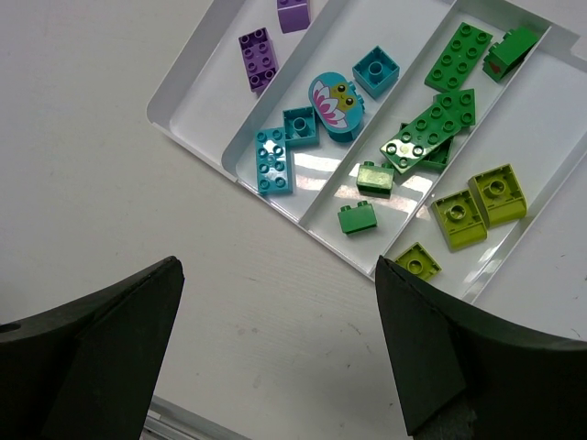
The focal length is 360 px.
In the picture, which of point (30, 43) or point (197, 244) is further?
point (30, 43)

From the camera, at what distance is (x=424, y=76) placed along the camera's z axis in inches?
13.70

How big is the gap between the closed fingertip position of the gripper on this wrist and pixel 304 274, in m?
0.218

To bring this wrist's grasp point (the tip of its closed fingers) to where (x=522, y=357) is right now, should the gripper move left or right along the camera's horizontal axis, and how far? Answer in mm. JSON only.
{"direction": "right", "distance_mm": 42}

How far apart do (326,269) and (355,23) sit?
0.255 meters

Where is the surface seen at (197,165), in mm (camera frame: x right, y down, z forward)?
(-108, -67, 404)

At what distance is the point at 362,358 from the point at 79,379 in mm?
304

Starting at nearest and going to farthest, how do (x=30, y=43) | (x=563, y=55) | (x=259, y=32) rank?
(x=563, y=55)
(x=259, y=32)
(x=30, y=43)

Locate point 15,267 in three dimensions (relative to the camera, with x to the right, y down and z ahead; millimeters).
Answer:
(-359, 54, 457)

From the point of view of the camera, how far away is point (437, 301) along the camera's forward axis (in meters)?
0.098

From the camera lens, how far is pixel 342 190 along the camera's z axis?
0.357 meters

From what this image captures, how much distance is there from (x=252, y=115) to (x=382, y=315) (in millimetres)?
271

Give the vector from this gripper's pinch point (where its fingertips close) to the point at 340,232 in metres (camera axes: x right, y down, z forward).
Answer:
(0.053, -0.010, 0.206)

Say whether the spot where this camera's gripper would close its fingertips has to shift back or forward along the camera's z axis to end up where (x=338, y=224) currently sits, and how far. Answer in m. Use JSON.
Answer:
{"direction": "forward", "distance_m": 0.207}

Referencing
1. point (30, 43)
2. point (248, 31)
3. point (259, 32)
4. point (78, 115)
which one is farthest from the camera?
point (30, 43)

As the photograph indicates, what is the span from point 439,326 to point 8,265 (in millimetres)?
552

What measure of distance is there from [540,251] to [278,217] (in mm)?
245

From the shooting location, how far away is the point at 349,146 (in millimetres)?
360

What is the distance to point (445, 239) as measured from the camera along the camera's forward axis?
0.328 m

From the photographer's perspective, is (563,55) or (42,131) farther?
(42,131)

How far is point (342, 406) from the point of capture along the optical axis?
0.345 m

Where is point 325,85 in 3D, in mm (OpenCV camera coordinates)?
(30, -132, 338)

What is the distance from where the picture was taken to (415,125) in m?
0.314

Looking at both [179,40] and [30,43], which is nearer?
[179,40]

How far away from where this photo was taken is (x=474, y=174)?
331 mm

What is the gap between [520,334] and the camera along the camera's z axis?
7.4 centimetres

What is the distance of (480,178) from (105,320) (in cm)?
31.7
